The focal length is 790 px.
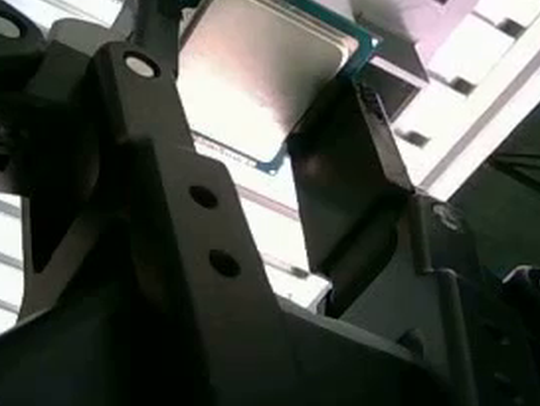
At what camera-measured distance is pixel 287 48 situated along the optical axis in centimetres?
14.3

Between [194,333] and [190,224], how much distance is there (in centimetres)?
1.5

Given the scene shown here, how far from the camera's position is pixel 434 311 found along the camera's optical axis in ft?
0.331

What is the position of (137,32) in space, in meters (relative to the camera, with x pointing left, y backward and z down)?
(0.021, -0.123, -0.027)

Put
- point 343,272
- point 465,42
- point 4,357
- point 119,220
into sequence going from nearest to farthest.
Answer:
point 4,357
point 119,220
point 343,272
point 465,42

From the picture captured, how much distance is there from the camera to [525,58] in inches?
16.54

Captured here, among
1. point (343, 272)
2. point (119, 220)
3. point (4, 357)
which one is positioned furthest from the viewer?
point (343, 272)

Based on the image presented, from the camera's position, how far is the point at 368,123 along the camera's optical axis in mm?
140

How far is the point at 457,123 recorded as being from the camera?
0.446 meters

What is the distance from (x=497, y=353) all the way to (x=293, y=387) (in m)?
0.032

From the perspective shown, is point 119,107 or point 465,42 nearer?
point 119,107

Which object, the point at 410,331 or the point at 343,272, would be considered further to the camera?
the point at 343,272

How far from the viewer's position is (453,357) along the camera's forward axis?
0.301ft

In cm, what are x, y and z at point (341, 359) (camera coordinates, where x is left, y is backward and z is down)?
(-0.7, -8.8, 1.7)

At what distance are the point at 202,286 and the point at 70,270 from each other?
0.094 ft

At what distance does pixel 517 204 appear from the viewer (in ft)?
5.296

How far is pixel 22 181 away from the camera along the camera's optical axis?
107mm

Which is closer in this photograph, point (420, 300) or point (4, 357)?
point (4, 357)

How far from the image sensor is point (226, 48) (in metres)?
0.142

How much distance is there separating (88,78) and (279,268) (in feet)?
1.337

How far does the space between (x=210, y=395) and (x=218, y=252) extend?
0.062 ft

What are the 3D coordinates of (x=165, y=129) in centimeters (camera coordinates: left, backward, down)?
(1.3, -9.8, -0.9)
